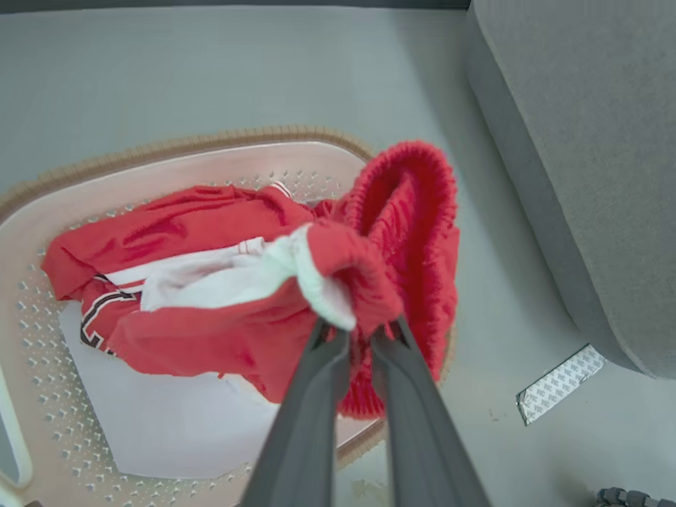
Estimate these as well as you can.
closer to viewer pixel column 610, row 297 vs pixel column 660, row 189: Pixel column 660, row 189
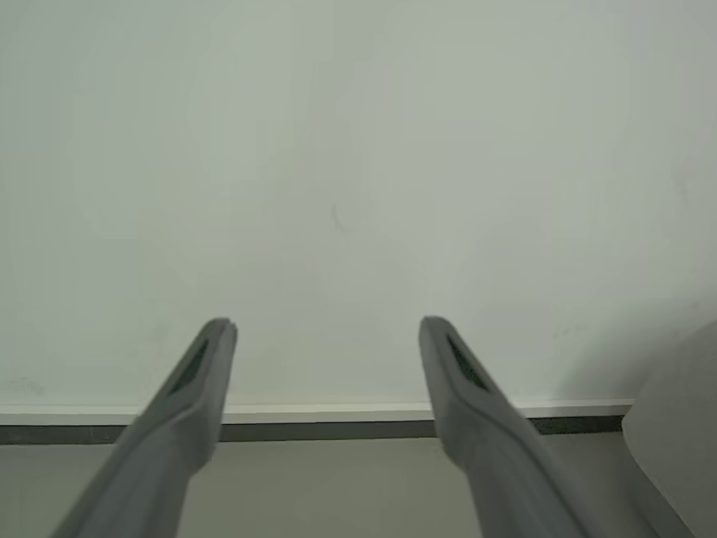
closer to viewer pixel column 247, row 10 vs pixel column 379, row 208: Pixel column 247, row 10
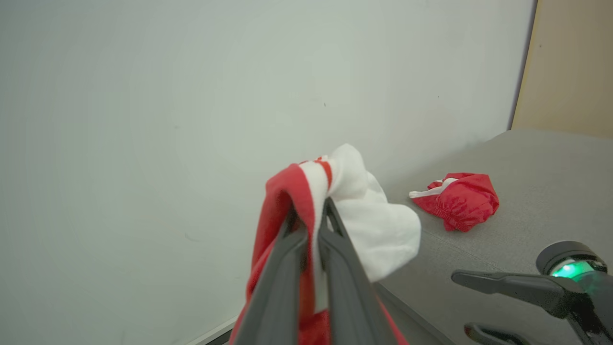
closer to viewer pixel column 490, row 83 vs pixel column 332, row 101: Pixel column 332, row 101
